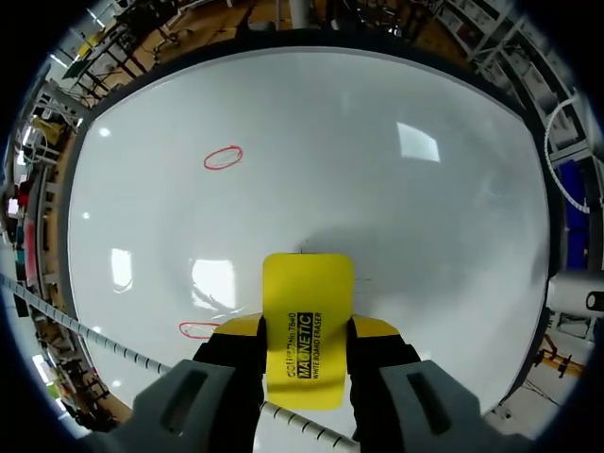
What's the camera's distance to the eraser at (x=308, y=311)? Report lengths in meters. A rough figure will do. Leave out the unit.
0.09
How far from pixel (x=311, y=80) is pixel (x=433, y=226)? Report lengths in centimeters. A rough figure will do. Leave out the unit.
18
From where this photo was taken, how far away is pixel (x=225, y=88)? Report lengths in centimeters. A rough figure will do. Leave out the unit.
16
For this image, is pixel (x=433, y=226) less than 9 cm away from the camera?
No.
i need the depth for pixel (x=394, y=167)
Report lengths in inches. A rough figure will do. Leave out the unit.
6
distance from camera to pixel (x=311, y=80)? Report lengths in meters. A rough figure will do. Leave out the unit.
0.16
